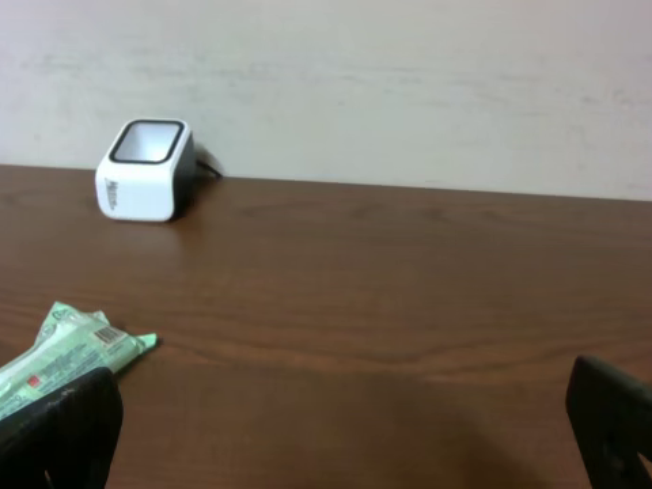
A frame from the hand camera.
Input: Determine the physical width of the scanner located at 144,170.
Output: 4.4 inches
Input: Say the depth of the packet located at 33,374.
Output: 10.6 inches
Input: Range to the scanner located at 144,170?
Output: 18.7 inches
